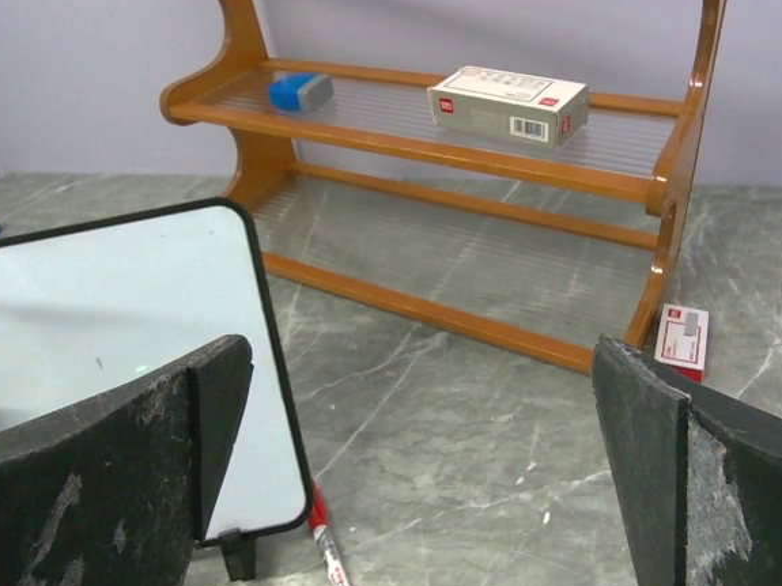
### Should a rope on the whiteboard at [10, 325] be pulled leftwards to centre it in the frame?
no

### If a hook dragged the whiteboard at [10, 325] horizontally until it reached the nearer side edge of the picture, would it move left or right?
left

